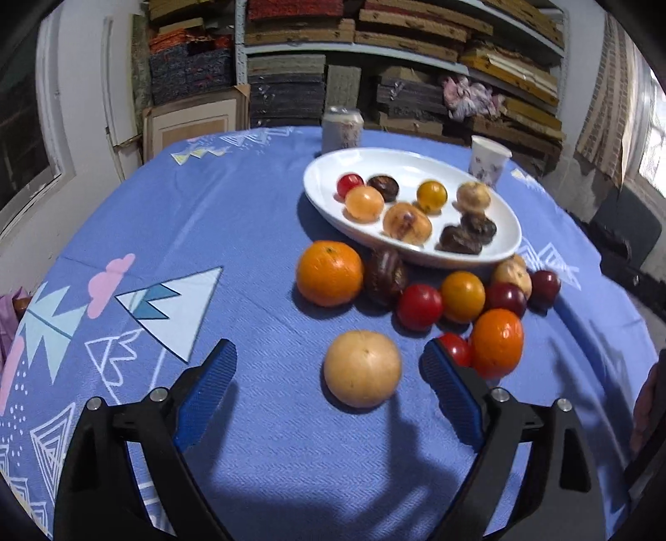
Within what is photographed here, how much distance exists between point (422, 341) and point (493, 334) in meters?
0.052

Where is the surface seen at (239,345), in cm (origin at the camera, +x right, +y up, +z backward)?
(-6.0, -4.7, -16.0)

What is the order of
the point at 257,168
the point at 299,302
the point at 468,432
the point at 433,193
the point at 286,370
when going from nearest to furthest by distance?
1. the point at 468,432
2. the point at 286,370
3. the point at 299,302
4. the point at 433,193
5. the point at 257,168

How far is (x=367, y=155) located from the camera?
340 millimetres

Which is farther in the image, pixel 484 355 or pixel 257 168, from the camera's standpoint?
pixel 257 168

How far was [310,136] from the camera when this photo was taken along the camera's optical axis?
1.510ft

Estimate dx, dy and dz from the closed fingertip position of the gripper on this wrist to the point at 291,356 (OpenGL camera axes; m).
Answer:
(-0.024, -0.018, -0.026)

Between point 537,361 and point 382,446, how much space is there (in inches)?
5.81

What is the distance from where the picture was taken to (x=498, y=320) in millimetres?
133

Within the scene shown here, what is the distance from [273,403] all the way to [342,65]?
1.452 m

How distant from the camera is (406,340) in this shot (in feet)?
0.548

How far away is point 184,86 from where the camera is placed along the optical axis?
0.979 m

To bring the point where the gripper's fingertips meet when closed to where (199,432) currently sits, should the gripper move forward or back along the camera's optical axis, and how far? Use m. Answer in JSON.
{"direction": "back", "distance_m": 0.063}

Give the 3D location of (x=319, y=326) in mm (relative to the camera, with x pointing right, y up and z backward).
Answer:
(-7, -36, -174)

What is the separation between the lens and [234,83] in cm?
100.0

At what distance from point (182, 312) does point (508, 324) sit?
231mm

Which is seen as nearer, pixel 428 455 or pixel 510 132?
pixel 428 455

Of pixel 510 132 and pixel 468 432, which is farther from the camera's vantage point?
pixel 510 132

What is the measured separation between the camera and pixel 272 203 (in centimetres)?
28.8

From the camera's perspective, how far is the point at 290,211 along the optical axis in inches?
10.83

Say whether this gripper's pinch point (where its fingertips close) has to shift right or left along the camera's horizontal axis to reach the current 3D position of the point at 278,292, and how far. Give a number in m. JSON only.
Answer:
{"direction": "left", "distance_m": 0.039}

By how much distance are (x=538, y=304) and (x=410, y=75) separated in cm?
135.1

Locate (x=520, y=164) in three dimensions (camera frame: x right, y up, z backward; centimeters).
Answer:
(114.0, 65.3, -110.0)

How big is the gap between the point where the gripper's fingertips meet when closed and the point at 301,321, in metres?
0.049

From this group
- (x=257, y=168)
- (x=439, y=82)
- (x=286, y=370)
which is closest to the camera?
(x=286, y=370)

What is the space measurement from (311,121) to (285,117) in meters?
0.138

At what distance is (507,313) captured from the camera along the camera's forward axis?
0.136 m
